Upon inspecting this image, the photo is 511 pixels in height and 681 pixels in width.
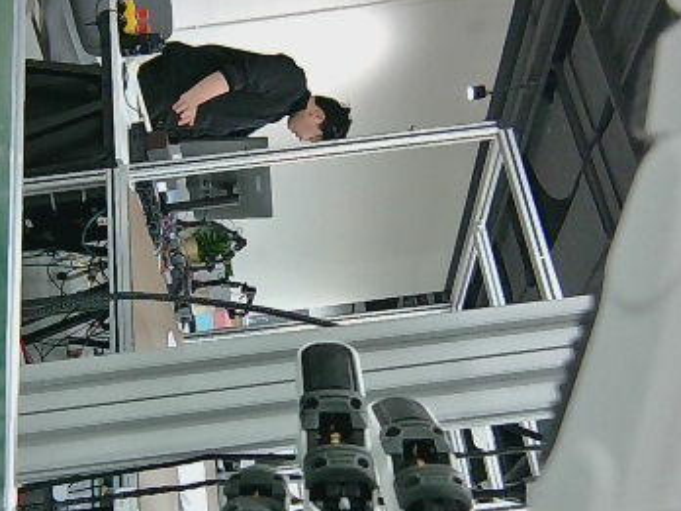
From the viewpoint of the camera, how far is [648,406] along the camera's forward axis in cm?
10.1

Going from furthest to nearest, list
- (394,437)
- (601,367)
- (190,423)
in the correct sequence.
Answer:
(190,423)
(394,437)
(601,367)

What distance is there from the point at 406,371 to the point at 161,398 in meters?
0.14

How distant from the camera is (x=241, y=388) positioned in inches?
19.51

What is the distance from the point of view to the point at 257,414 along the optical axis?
0.49 m

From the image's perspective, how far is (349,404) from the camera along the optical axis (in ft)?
0.85

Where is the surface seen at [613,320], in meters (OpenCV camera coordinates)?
(0.032, 0.008, 0.110)

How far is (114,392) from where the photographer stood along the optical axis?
0.49 meters

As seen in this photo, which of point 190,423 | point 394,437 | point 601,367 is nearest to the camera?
point 601,367

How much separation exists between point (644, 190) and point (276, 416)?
15.75 inches

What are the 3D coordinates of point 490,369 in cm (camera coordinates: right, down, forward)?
(8.2, 6.3, 50.7)

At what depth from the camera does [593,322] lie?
115mm

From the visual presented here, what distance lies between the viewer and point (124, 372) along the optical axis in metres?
0.50

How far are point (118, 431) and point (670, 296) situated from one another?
42.2 cm

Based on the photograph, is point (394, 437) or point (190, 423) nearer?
point (394, 437)

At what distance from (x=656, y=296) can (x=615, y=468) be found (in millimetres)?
20

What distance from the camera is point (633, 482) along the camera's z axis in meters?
0.10

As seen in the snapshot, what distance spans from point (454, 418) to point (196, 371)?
0.14 meters

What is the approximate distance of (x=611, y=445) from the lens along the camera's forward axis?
0.10 meters

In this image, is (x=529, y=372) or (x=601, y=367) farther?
(x=529, y=372)

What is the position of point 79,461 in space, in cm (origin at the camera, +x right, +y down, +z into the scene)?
(-14.3, 11.3, 48.1)

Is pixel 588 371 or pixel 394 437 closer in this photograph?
pixel 588 371
